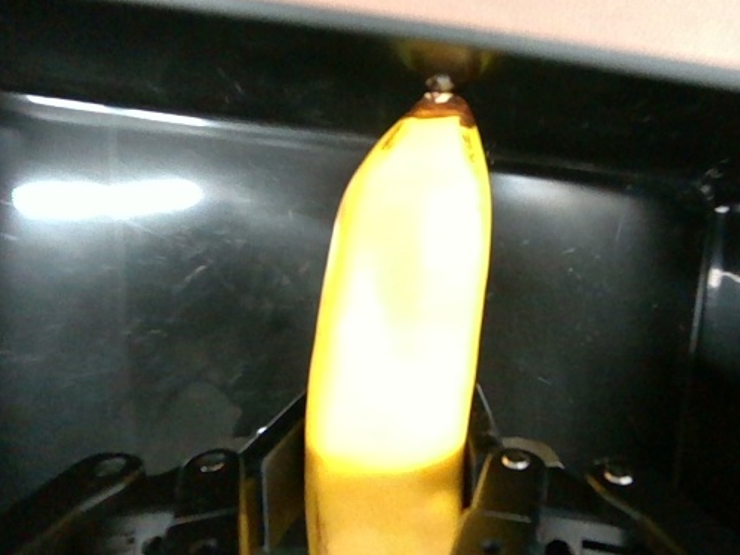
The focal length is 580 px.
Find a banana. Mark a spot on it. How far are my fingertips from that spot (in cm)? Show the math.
Where the fingertips would meet: at (391, 434), depth ≈ 16.4 cm
Banana: at (390, 382), depth ≈ 12.3 cm
Ahead = object depth − fingertip depth = 12.3 − 16.4 = -4.1 cm
Right of the fingertips ≈ 0.3 cm
Down from the fingertips ≈ -2.7 cm
Distance = √(ahead² + right² + down²) = √((-4.1)² + 0.3² + (-2.7)²) = 4.9 cm
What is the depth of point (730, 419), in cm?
19.2
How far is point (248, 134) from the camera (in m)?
0.20
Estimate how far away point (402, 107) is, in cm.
15.6
